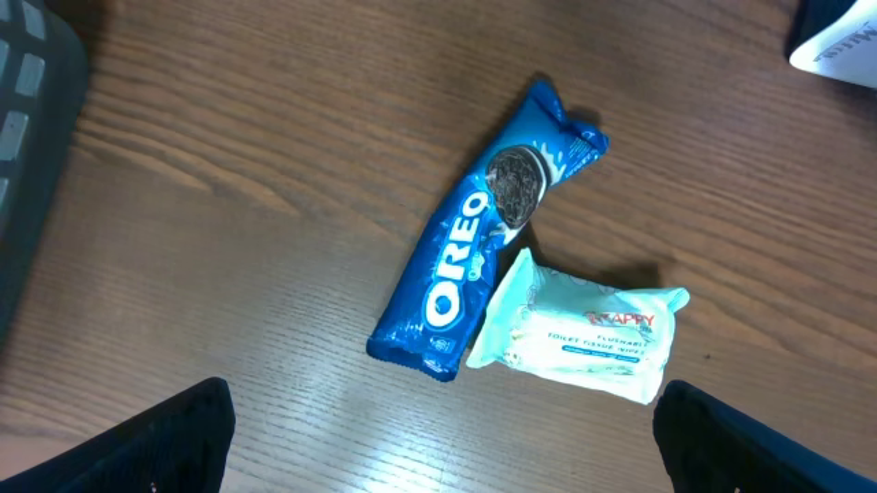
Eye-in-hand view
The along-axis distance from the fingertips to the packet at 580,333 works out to 142 millimeters.
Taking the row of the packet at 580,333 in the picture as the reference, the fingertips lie below it.
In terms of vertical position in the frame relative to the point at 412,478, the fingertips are further up.
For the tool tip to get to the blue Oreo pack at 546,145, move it 61 millimeters right, 11 millimeters up and 191 millimeters forward.
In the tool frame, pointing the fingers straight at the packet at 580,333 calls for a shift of 81 millimeters right and 88 millimeters down.
